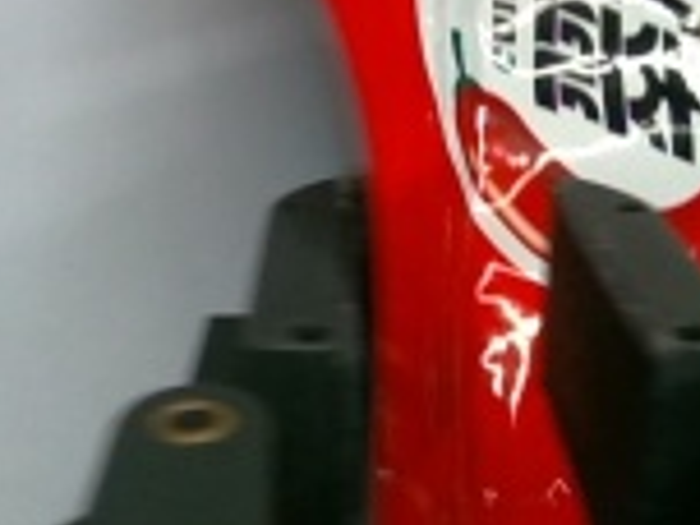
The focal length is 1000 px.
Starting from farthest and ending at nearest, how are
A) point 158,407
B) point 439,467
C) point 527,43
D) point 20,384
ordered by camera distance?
point 527,43
point 20,384
point 439,467
point 158,407

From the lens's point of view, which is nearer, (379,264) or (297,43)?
(379,264)

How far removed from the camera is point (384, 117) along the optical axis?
11.3cm

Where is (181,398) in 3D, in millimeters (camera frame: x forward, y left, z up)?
(74, 12, -10)

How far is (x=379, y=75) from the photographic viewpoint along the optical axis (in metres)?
0.128

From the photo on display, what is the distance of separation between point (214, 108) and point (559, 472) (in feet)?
0.227

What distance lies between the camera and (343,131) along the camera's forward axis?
0.141m

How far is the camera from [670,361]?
7.3 cm

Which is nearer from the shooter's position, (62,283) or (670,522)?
(670,522)

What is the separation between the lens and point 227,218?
0.133 meters

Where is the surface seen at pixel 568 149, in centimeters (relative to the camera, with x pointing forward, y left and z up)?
(13.8, -3.0, 1.6)

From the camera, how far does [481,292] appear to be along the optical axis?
0.109 m

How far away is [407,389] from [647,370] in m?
0.030

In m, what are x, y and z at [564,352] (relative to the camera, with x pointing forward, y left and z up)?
(0.095, -0.020, -0.008)

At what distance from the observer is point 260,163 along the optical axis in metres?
0.137

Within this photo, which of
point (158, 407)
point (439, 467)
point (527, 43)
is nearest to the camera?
point (158, 407)

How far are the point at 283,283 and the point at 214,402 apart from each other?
0.054ft

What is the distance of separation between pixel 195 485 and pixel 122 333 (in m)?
0.063

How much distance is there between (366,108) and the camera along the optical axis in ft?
0.369

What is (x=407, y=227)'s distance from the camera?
0.104m

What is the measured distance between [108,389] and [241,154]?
0.120 ft

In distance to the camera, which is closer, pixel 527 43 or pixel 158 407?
pixel 158 407
